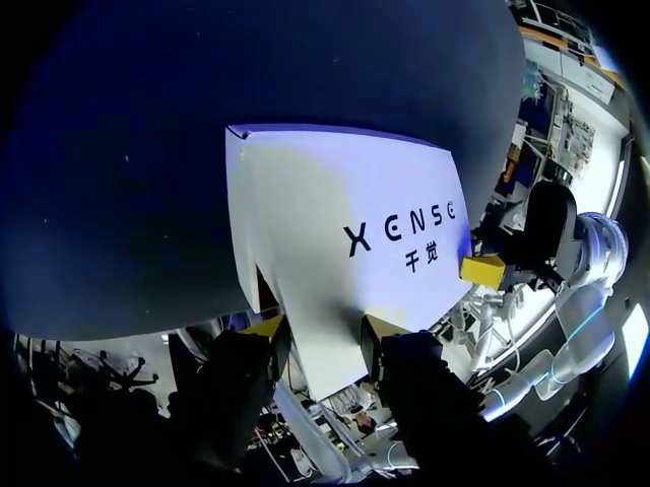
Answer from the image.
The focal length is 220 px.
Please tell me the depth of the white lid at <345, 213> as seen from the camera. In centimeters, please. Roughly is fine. 10 cm
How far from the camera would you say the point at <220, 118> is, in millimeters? 107 mm
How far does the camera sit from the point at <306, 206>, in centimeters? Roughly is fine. 9 cm
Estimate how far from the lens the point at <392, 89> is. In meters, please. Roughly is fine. 0.15 m
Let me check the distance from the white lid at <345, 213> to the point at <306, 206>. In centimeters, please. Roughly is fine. 2 cm
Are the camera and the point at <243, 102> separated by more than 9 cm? yes
